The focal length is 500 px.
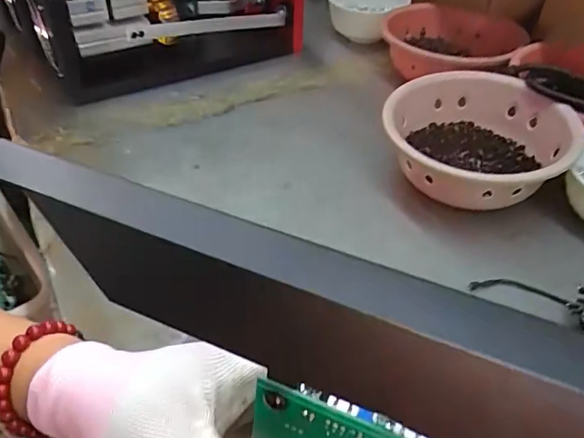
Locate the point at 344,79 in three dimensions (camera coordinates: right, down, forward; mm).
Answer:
(74, -198, 717)

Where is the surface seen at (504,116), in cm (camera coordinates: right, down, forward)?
(23.3, -11.2, 55.7)

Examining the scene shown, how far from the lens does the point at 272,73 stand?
2.338 ft

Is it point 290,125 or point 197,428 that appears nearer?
point 197,428

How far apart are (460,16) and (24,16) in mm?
607

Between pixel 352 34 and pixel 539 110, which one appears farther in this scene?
pixel 352 34

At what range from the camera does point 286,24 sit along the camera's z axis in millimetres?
744

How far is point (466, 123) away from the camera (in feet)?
1.839

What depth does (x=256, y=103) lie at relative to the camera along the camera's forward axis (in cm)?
64.3

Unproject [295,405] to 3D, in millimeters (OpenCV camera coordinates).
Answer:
(1, 61, 166)

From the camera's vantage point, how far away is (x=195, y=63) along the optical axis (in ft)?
2.299

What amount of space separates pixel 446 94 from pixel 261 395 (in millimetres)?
473

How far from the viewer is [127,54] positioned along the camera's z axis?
67.3 cm

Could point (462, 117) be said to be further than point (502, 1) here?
No

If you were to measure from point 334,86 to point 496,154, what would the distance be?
0.257m

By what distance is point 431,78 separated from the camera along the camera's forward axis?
558 millimetres

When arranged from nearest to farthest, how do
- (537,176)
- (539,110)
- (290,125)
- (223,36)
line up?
(537,176), (539,110), (290,125), (223,36)

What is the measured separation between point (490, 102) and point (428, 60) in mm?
123

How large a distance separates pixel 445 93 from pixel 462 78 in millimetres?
24

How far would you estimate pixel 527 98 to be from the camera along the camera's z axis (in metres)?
0.533

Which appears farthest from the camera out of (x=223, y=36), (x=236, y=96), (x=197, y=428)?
(x=223, y=36)

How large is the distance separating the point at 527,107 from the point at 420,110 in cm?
10.8

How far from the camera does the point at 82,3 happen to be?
60.4cm
